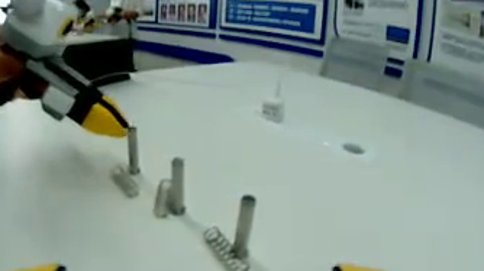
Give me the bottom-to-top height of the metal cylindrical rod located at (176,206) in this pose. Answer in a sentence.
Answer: Its top is 2.1 inches up.
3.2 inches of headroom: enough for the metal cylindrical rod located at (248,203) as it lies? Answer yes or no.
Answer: Yes
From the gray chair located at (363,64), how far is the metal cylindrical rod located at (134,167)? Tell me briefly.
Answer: About 73.6 inches.
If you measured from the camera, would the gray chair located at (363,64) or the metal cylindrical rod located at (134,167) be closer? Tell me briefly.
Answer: The metal cylindrical rod, by the look of it.
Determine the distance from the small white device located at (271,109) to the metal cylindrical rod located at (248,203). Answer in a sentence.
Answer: That's roughly 13.9 inches.
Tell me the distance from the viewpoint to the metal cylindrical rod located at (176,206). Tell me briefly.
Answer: 11.3 inches.
